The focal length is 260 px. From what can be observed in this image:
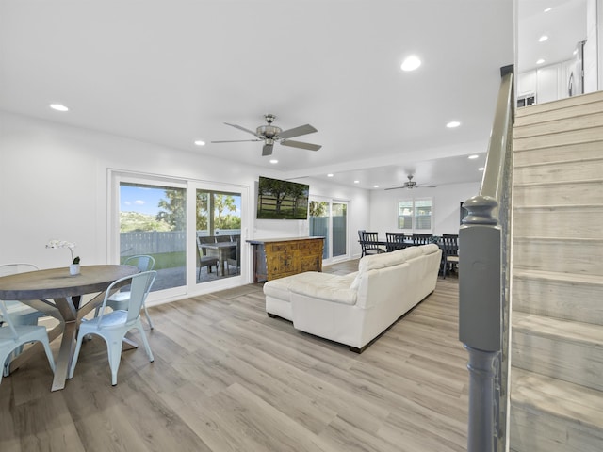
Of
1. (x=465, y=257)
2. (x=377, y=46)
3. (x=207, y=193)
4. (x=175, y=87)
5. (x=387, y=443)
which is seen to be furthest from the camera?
(x=207, y=193)

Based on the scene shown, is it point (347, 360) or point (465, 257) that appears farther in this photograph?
point (347, 360)

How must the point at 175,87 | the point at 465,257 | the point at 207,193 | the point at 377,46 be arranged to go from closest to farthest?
the point at 465,257 → the point at 377,46 → the point at 175,87 → the point at 207,193

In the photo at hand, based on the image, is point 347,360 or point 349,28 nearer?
point 349,28

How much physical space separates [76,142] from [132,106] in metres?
1.26

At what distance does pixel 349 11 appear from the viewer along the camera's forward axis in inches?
61.2

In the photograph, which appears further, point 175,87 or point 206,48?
point 175,87

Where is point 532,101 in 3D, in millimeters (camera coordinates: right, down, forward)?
(4786, -2583, 5293)

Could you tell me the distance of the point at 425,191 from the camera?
862cm

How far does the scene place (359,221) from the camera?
368 inches

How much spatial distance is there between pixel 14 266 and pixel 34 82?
1.95 m

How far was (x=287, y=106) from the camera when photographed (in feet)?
9.12

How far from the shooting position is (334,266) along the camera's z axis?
7.53m

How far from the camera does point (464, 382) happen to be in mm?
2078

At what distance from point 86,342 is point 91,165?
2.25 m

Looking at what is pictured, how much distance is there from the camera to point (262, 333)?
300cm

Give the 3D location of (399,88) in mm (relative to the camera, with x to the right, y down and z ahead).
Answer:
(921, -1295, 2416)

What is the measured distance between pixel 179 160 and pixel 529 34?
22.4ft

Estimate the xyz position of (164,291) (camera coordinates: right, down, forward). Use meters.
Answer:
(-2.27, 1.08, 4.23)

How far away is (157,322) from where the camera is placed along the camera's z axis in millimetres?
3342

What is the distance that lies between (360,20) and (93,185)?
149 inches

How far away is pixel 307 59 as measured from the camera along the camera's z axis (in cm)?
200

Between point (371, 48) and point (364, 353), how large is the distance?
2.67 meters
